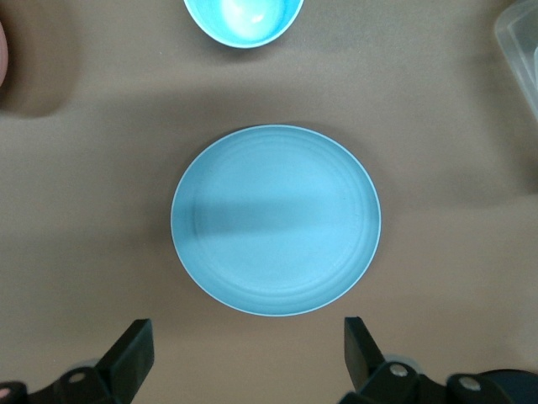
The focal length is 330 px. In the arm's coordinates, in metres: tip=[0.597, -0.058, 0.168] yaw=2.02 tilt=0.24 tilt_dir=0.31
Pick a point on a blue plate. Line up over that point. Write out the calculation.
Blue plate: pixel (277, 212)
Where the gripper would land: (263, 204)
Error right in the image ≈ 0.014 m
Error up in the image ≈ -0.008 m
Image right, in the arm's axes = (cos(yaw), sin(yaw)) = (cos(2.02), sin(2.02)) = (-0.434, 0.901)
Image up, in the arm's axes = (-sin(yaw), cos(yaw)) = (-0.901, -0.434)
Move = error right * image right + error up * image up = 0.014 * (-0.434, 0.901) + (-0.008) * (-0.901, -0.434) = (0.001, 0.016) m
Goal = tip + move = (0.597, -0.058) + (0.001, 0.016) = (0.598, -0.042) m
Length of the move = sqrt(0.001^2 + 0.016^2) = 0.016 m
Lined up before the move (within 0.02 m)? 0.016 < 0.02, so yes
